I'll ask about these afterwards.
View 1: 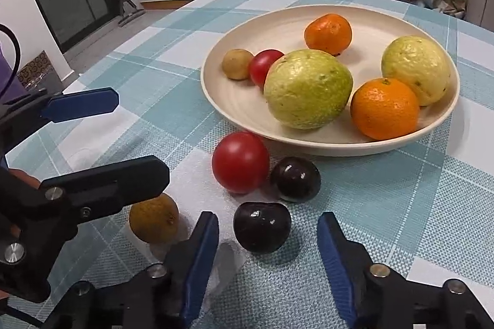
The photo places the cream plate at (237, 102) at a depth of 193 mm.
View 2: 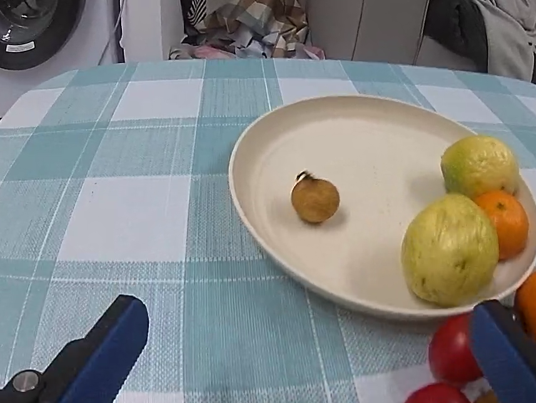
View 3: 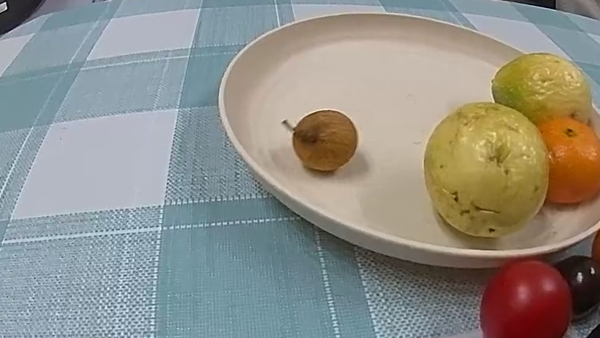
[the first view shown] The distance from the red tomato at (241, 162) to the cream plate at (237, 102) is 77 mm.
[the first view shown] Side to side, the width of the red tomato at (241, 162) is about 31 mm.
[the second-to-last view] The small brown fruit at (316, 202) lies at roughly 211 mm from the camera.
